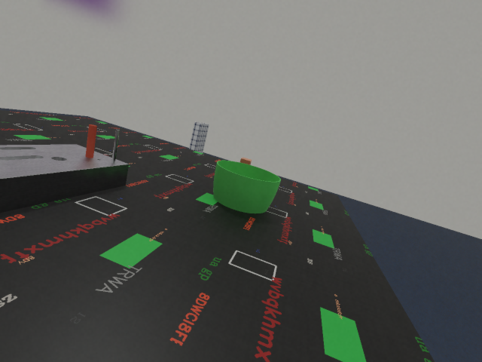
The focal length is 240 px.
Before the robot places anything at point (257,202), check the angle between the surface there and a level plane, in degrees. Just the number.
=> 80
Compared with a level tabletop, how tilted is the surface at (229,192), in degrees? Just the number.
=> 81
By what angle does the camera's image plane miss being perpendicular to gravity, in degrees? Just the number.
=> 76
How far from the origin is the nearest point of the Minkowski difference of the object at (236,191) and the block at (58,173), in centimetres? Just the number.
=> 15.6
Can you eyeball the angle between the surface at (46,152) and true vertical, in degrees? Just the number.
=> 90
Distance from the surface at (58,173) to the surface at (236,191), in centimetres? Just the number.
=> 26.1
